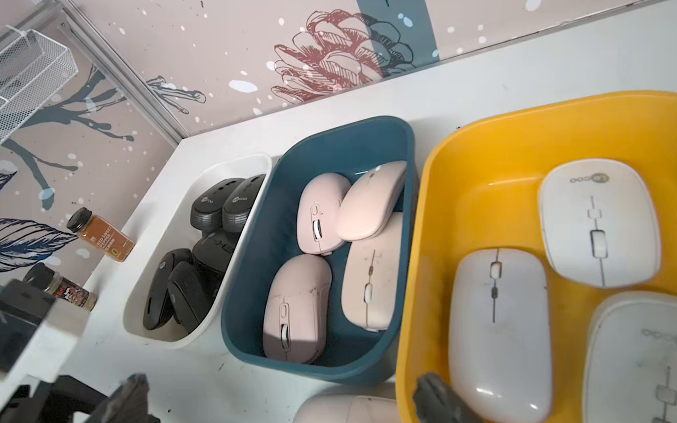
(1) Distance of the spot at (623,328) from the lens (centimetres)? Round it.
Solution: 21 cm
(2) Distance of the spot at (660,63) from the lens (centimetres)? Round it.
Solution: 34 cm
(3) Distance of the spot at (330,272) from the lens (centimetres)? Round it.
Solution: 34 cm
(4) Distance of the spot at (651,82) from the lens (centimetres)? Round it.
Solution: 33 cm
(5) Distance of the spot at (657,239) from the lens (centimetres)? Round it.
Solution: 24 cm
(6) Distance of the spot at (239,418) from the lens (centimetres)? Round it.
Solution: 30 cm
